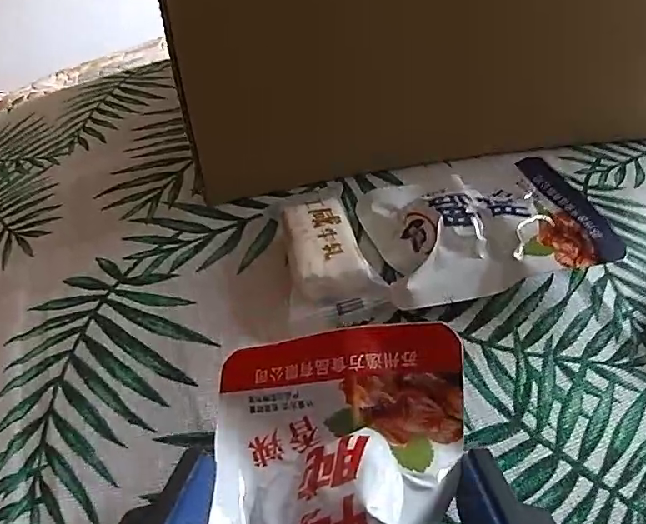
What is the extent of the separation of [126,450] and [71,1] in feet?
6.39

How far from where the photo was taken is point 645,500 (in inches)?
4.30

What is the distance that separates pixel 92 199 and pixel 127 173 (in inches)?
0.87

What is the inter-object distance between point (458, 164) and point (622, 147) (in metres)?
0.10

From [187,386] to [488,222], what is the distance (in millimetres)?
110

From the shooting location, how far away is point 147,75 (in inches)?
12.54

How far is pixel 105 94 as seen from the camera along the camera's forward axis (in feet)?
1.00

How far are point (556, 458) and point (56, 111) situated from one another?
33.3 cm

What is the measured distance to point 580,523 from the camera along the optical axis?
4.24 inches

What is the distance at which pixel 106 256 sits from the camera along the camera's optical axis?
0.19 m

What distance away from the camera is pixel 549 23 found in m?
0.18

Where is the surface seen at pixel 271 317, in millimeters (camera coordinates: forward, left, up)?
(163, 17, -18)

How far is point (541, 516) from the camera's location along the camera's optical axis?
0.08 metres

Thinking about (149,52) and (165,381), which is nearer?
(165,381)

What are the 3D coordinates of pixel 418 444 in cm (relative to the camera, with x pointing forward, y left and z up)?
(10.9, -2.2, -4.1)

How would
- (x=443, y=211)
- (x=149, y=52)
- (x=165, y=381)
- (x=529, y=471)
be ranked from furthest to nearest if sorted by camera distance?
(x=149, y=52) → (x=443, y=211) → (x=165, y=381) → (x=529, y=471)

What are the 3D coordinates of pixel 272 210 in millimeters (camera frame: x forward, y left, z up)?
(202, 20, 21)

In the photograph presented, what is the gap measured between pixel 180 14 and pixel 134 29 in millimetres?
1893

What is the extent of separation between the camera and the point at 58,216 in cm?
21.2

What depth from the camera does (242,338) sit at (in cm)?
15.7

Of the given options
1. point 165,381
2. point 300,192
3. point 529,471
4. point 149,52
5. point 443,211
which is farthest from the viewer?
point 149,52

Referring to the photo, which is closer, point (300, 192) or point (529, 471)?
point (529, 471)

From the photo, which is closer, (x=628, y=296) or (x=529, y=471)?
(x=529, y=471)
